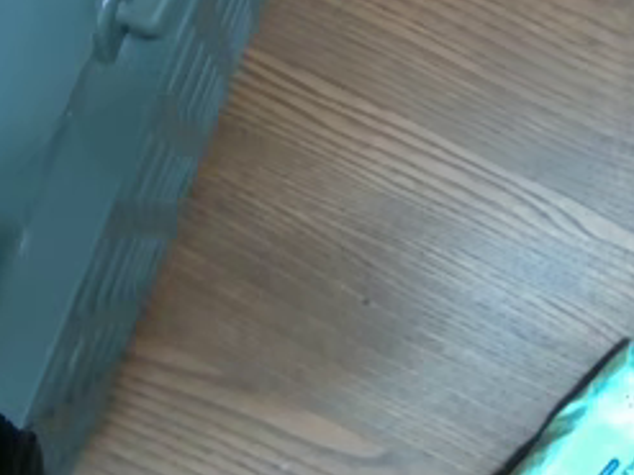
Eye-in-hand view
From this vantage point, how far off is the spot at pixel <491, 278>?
Around 44.5 centimetres.

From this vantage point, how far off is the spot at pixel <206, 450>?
Around 45.3 centimetres.

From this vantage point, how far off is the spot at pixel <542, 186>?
Around 44.4 centimetres.

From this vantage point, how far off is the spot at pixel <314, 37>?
Around 45.3 centimetres.

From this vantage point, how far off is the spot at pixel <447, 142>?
Around 44.7 centimetres.

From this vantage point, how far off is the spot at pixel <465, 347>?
Around 44.5 centimetres.

